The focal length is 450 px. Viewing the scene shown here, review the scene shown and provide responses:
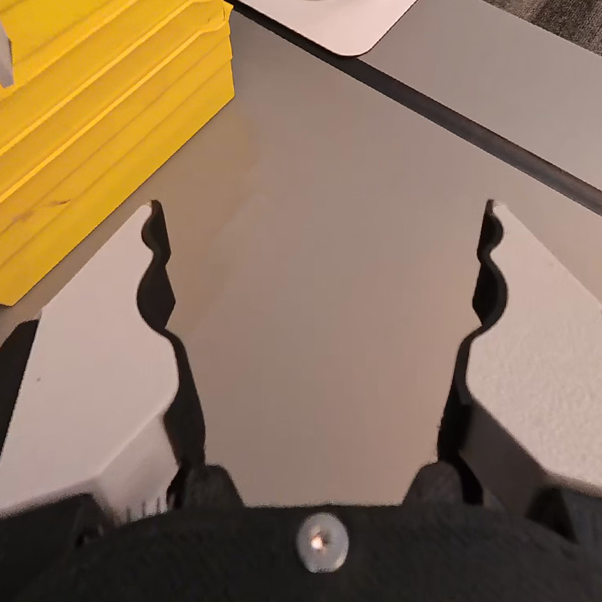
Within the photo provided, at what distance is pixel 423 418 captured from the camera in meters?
0.33

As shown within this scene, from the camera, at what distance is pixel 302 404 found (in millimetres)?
340

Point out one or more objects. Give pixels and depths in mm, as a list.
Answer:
- grey table [344,160]: 393 mm

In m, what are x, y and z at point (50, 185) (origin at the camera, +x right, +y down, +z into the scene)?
(-0.170, -0.082, 0.308)

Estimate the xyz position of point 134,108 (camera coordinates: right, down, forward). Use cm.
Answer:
(-12.2, -14.4, 31.8)

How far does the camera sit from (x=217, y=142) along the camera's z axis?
0.41 meters

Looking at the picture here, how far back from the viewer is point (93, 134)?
0.998 feet

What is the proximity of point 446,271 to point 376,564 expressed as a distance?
13.05 inches

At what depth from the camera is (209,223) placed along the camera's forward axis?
382 millimetres

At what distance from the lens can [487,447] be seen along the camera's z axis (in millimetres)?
71

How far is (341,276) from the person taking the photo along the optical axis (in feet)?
1.19

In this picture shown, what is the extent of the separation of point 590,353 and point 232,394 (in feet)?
0.95

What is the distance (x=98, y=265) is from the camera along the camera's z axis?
0.10 meters
